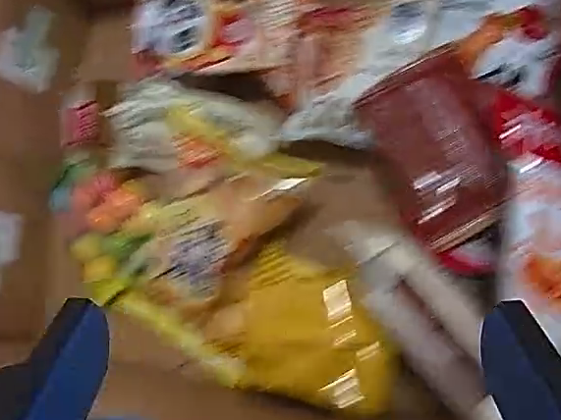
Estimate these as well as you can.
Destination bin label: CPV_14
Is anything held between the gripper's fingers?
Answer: No, the fingers are wide apart and nothing appears to be gripped.
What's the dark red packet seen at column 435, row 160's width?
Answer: 0.051 m
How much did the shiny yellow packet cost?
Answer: Can't tell from the photo.
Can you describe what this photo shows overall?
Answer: It is a blurry view down into what looks like a cardboard box holding a jumble of colorful packets. Two dark gripper fingertips show at the lower left and right edges.
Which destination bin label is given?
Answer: CPV_14
